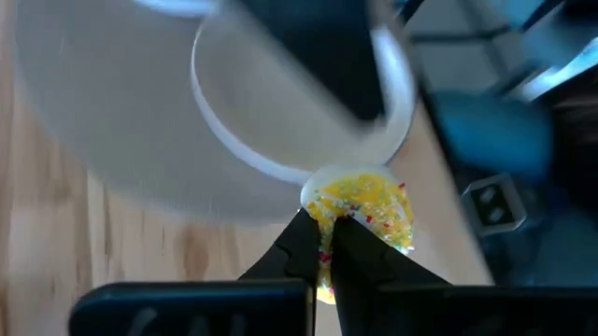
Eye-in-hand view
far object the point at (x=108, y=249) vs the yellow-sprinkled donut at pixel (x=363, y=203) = The point at (x=108, y=249)
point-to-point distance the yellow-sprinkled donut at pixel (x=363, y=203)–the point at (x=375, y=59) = 27.2 centimeters
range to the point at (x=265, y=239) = 24.6 centimeters
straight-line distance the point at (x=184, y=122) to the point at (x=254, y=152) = 6.9 centimeters
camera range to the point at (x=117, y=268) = 21.0 centimeters
